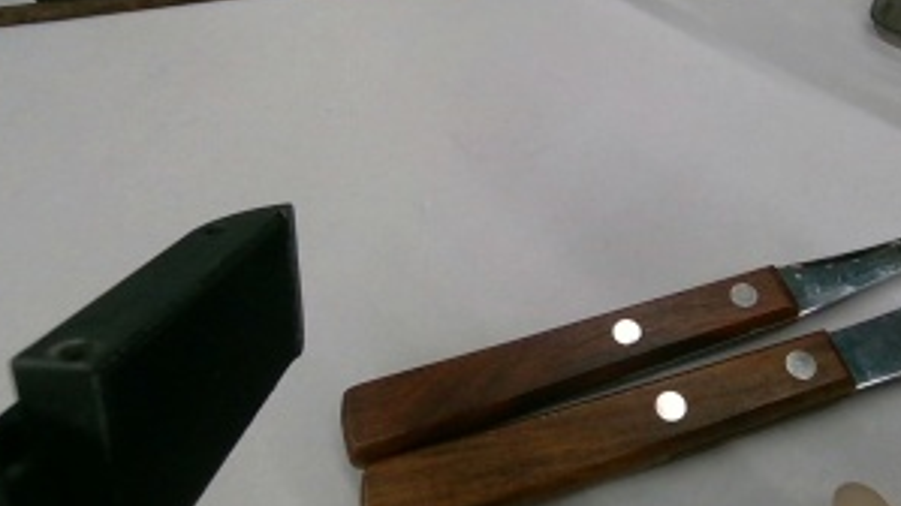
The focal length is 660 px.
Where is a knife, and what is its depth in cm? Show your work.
Position in the image: (583, 444)
Endpoints: (639, 387), (661, 462)
Size in pixels = √((661 − 639)² + (462 − 387)²) = 78 px
True size ≈ 1.4 cm
Depth = focal length × true size ÷ size in pixels = 660 × 1.4 ÷ 78 = 11.8 cm
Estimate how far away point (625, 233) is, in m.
0.165
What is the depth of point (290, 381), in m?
0.148
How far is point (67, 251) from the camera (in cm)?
18.3
